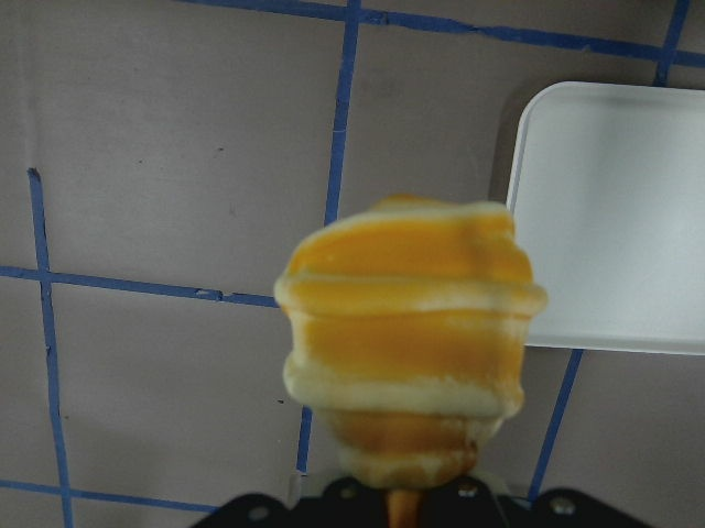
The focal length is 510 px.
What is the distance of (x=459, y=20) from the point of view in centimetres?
37.4

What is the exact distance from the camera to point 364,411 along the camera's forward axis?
124mm

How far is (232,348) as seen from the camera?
47.3cm

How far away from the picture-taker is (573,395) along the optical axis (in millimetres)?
485

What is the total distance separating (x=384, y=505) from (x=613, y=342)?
41.5 cm

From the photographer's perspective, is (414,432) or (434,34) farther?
(434,34)

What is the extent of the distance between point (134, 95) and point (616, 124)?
37.5 centimetres

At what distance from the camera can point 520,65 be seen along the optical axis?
0.39 metres

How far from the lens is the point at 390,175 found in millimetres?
416

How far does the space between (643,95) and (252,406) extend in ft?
1.41

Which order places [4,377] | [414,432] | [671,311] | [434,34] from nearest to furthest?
[414,432]
[434,34]
[671,311]
[4,377]

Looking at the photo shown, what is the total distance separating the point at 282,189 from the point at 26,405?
0.34 metres

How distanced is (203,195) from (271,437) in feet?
0.81

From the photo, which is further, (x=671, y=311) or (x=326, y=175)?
(x=671, y=311)

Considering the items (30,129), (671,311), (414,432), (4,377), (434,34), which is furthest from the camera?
(4,377)

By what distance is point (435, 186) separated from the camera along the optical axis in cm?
41.8

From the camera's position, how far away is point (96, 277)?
45.1 cm

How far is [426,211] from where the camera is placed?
5.33 inches

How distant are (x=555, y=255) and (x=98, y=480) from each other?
1.653 ft

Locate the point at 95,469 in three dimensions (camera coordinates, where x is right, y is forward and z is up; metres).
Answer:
(-0.266, 0.524, -0.210)

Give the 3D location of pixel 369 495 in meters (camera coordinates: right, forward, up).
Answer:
(0.003, 0.113, -0.051)

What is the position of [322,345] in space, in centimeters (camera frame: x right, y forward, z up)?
(-0.8, 12.8, -2.0)

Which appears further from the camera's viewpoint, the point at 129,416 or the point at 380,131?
the point at 129,416
